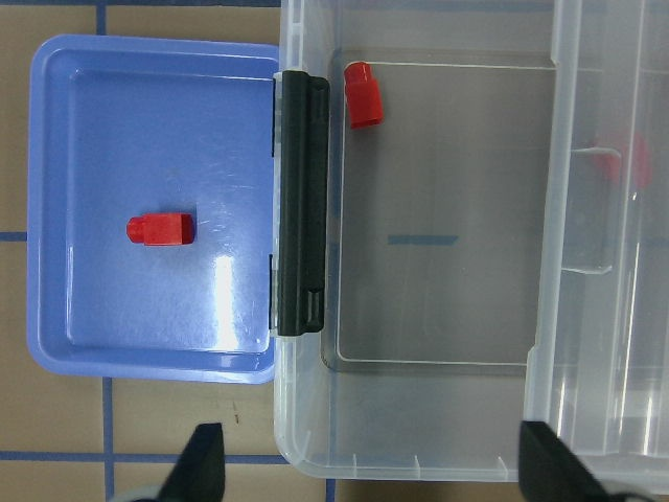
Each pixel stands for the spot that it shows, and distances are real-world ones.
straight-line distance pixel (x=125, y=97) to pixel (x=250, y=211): 17.2 centimetres
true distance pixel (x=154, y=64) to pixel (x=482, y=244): 38.0 centimetres
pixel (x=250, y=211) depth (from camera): 50.1 centimetres
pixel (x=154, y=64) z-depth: 48.4 centimetres
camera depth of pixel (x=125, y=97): 49.5 centimetres
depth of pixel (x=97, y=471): 51.6 centimetres
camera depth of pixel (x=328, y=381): 49.3 centimetres
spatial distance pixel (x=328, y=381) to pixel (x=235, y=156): 25.0 centimetres
